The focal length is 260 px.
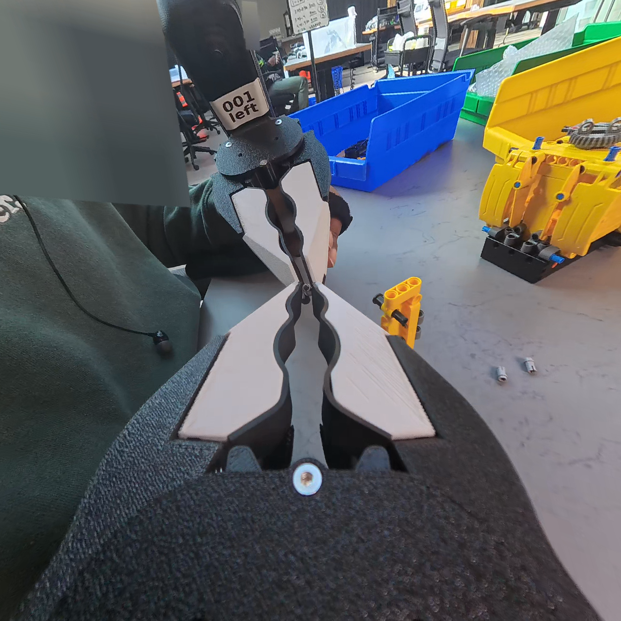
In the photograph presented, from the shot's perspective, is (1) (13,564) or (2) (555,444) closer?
(1) (13,564)

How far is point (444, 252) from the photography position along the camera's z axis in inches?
11.54

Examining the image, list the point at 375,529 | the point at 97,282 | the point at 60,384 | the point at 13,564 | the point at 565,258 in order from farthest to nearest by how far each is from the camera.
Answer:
the point at 565,258
the point at 97,282
the point at 60,384
the point at 13,564
the point at 375,529

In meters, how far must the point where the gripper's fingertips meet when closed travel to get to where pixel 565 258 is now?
0.246

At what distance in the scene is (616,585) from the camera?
0.378 ft

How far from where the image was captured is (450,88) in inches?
16.96

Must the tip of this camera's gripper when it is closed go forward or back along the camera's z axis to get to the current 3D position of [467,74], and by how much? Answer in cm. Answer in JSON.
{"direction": "forward", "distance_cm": 30.0}

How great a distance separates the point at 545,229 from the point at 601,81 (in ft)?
1.086

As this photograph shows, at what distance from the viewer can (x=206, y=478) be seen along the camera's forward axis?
0.169 ft

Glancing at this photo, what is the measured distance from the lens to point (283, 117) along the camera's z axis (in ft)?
0.683

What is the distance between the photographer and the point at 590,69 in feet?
1.107

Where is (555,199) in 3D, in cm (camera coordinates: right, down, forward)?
(19.5, -8.8, 20.8)

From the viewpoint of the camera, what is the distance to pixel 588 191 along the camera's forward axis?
180 millimetres

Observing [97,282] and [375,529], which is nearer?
[375,529]

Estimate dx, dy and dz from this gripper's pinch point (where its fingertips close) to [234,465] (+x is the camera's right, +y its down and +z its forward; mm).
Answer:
(-17, 48, -96)

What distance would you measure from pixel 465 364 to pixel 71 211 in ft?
1.141

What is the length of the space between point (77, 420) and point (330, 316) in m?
0.160

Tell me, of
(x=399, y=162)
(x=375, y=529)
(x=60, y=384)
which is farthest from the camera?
(x=399, y=162)

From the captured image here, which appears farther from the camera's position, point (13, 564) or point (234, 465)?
point (13, 564)

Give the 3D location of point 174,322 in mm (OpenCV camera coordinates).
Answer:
(-131, 12, 251)

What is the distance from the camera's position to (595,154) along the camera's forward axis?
0.184 m

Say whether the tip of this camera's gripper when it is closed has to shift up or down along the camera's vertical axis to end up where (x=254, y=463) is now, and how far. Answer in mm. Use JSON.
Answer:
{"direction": "down", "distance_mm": 48}

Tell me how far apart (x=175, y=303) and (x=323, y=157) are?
195 mm

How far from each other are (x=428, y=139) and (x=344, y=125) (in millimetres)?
193

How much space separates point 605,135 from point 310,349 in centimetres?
26.9

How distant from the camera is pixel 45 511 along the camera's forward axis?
126 mm

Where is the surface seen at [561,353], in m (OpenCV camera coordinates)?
(0.184, 0.031, 0.190)
